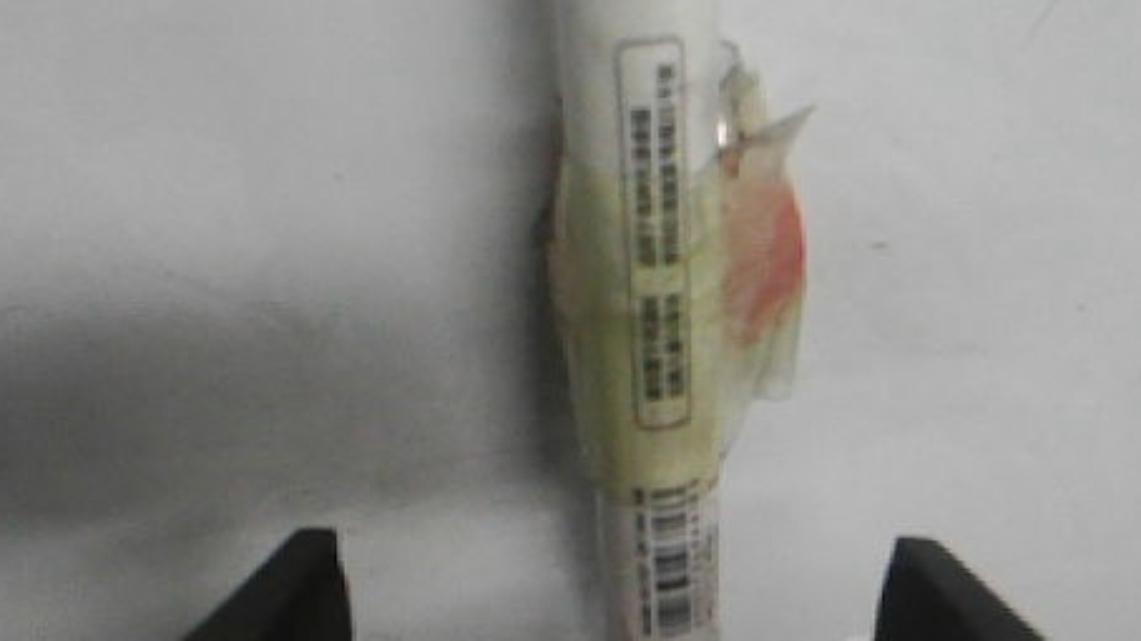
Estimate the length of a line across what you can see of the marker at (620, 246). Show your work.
Actual size ≈ 1.7 cm
Endpoints: (552, 248), (726, 245)
Size in pixels = √((726 - 552)² + (248 - 245)²) = 174 px
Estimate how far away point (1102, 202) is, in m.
0.145
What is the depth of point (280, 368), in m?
0.144
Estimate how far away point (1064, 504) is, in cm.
16.9
